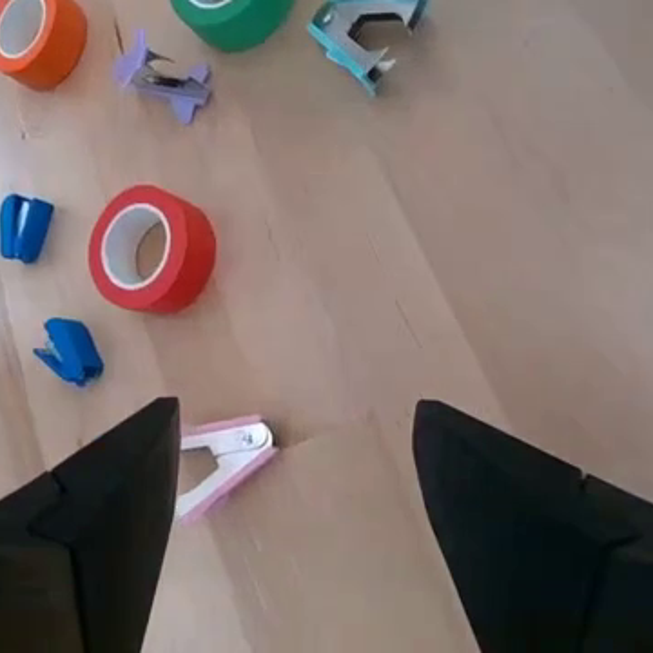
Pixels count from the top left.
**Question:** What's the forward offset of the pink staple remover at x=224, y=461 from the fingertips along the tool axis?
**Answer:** 13.0 centimeters

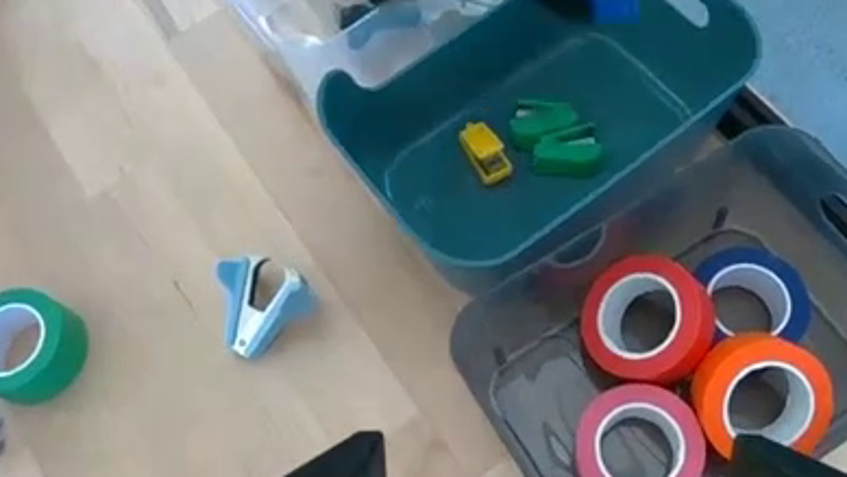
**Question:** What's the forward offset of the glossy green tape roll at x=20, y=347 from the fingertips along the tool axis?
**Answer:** 27.4 centimeters

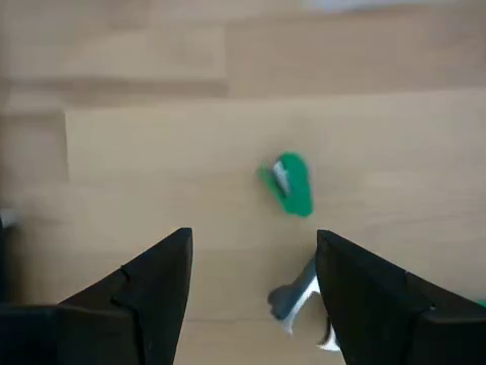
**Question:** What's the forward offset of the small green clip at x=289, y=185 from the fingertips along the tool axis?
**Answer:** 8.5 centimeters

